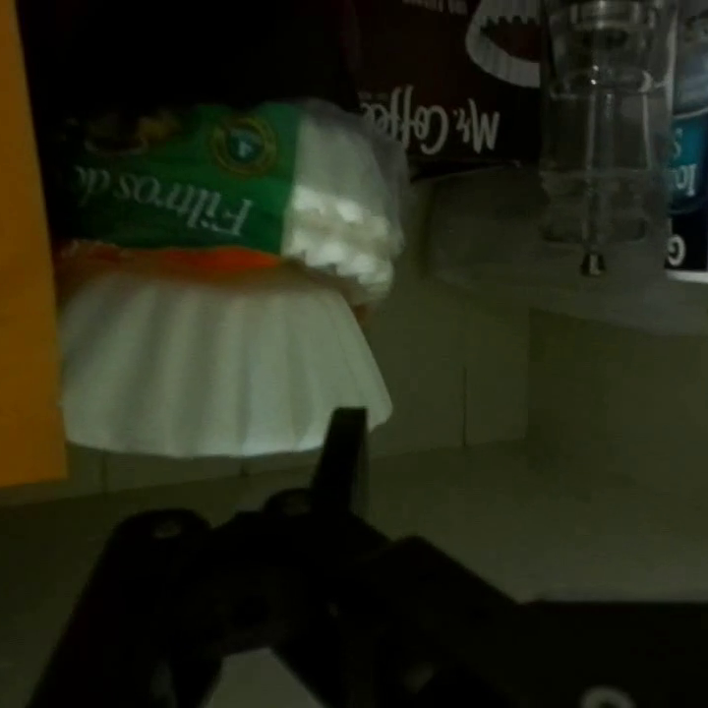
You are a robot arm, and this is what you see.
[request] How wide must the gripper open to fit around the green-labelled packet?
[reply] 3.7 cm
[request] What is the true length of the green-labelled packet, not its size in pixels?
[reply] 5.8 cm
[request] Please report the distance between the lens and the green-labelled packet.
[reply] 19.0 cm
